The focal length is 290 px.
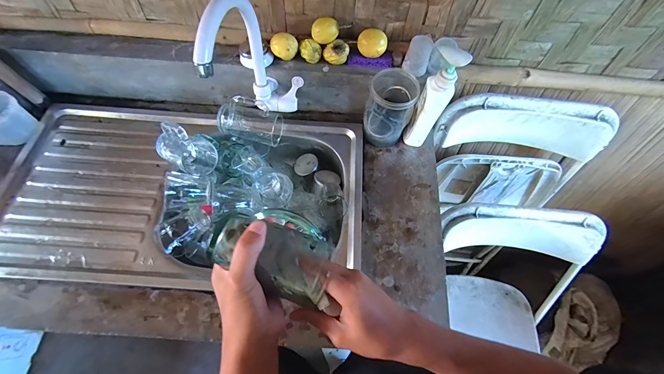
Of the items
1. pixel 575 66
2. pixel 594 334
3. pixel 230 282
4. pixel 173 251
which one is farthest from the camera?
pixel 594 334

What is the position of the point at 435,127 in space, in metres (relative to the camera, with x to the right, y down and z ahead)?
(0.263, -0.152, 0.748)

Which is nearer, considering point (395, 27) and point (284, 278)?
point (284, 278)

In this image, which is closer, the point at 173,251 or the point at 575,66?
the point at 173,251

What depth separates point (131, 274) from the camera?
552 mm

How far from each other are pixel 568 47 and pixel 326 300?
0.751m

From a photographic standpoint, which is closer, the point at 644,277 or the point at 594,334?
the point at 594,334

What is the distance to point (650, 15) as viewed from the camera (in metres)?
0.594

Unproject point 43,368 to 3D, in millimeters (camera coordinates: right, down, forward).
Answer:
(-1191, 750, 1219)

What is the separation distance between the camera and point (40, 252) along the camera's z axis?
56.6 cm

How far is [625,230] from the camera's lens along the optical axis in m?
1.255

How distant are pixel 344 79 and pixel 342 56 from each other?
0.048 metres

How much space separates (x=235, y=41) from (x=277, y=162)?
0.946 feet

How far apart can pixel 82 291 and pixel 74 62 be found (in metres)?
0.491

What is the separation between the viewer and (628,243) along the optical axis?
4.271 feet

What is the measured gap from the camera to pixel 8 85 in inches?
25.25

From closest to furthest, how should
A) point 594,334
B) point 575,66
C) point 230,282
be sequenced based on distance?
point 230,282, point 575,66, point 594,334

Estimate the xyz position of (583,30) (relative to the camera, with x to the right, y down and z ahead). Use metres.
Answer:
(0.529, -0.329, 0.619)

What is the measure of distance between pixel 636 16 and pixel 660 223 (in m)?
1.015

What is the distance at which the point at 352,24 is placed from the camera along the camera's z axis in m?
0.630

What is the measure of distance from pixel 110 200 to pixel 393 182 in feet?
1.983

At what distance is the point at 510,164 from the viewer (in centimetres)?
81.2

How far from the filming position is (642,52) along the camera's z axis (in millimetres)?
648
